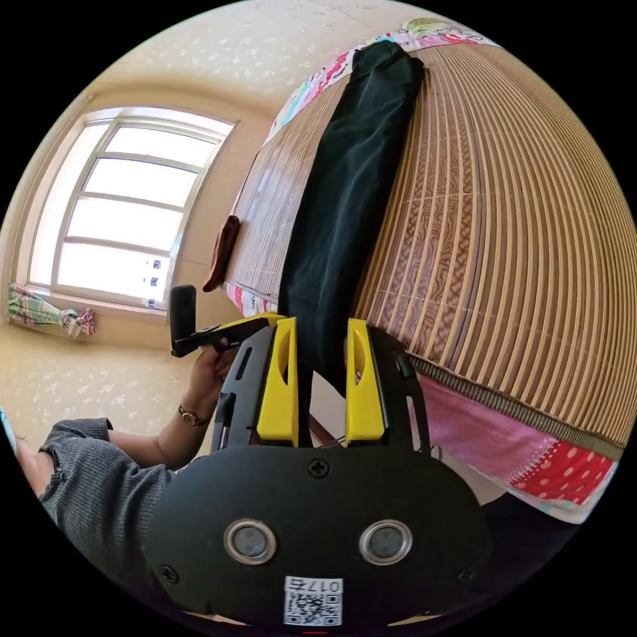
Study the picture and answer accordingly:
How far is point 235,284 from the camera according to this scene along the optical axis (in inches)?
19.18

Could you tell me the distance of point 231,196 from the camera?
1063 millimetres

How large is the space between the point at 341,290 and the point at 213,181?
1.49 meters

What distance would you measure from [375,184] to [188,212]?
1440 mm

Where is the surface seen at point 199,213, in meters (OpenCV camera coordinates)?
(-0.827, -0.777, 1.003)

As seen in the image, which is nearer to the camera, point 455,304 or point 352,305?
point 455,304

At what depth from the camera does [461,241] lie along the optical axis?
0.10 m

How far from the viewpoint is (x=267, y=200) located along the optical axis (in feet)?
1.37

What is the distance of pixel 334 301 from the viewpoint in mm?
156

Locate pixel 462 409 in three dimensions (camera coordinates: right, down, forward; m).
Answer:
(0.087, 0.050, 0.085)

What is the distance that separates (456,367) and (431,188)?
141 millimetres

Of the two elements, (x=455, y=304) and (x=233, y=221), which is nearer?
(x=455, y=304)

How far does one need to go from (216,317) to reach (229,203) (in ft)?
2.79

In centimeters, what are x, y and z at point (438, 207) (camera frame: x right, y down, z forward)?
(9.3, -9.1, 10.8)

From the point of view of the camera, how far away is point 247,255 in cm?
43.7

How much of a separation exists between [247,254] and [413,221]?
1.367 ft

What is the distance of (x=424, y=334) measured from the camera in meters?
0.11

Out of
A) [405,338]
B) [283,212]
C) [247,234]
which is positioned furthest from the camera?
[247,234]

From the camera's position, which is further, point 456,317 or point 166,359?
point 166,359

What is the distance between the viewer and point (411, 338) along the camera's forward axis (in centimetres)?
11.8

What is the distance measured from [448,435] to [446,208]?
0.16 meters

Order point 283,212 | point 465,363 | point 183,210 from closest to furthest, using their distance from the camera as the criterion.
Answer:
point 465,363 → point 283,212 → point 183,210

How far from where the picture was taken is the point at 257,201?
49.2 cm
